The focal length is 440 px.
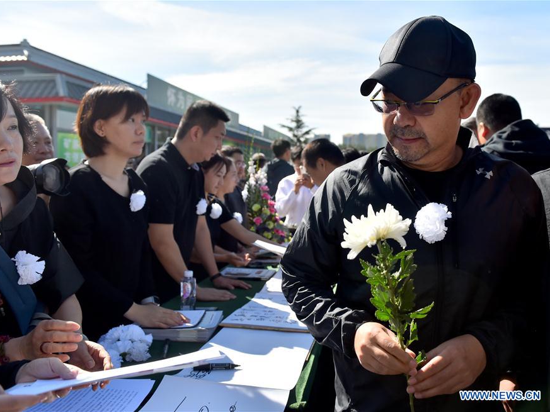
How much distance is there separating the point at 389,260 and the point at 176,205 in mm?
2444

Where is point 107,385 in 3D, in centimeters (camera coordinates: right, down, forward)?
(-65, 70, 172)

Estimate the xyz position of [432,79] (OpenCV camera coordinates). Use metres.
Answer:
(0.51, -0.41, 1.44)

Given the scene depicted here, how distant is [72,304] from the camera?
1973 millimetres

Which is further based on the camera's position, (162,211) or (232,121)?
(232,121)

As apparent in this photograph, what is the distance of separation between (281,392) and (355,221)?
90cm

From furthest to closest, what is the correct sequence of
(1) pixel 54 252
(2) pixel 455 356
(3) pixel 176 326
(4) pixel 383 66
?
(3) pixel 176 326 → (1) pixel 54 252 → (4) pixel 383 66 → (2) pixel 455 356

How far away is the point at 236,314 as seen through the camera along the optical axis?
2586 millimetres

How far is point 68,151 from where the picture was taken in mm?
10363

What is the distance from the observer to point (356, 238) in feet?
3.50

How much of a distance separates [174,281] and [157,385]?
1.62m

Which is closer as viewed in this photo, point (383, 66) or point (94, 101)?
point (383, 66)

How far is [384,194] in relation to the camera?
153cm

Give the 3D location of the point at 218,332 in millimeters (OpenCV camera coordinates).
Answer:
(-294, 663, 2313)

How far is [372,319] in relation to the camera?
143 cm

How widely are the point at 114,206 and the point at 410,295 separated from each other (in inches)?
74.9

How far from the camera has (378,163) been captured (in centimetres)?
161

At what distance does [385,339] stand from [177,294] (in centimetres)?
237

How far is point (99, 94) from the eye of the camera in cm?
263

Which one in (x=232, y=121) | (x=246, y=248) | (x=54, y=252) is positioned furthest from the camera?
(x=232, y=121)

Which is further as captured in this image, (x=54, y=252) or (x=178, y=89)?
(x=178, y=89)

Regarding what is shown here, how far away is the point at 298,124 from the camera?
39.4m

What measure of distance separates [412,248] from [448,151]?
413 mm
